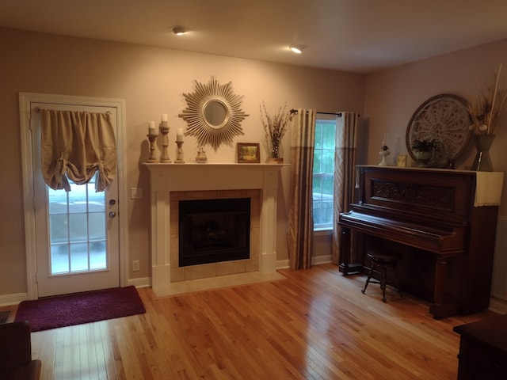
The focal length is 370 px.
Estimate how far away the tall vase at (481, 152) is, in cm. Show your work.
Edge pixels: (484, 134), (482, 171)
Actual span ≈ 34.4 cm
Span in pixels = √((484 − 482)² + (171 − 134)²) = 37 px
Depth = focal length × actual span ÷ span in pixels = 370 × 34.4 ÷ 37 = 344.0 cm
